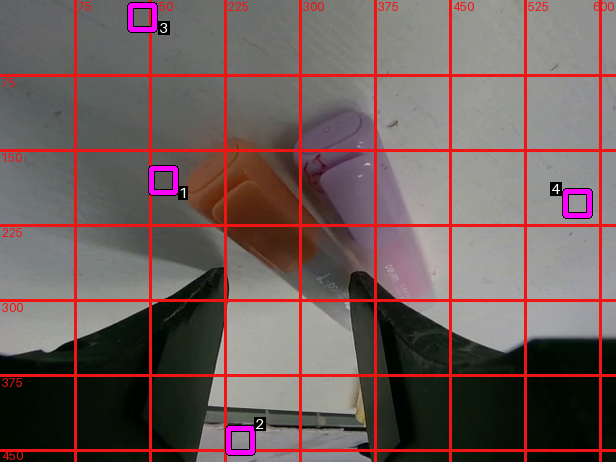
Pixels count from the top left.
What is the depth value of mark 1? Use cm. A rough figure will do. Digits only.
11
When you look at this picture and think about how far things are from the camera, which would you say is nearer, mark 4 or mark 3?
mark 3
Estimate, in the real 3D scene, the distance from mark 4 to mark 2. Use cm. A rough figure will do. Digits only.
36
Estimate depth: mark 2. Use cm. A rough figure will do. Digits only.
37
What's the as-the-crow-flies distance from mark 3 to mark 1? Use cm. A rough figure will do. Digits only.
5
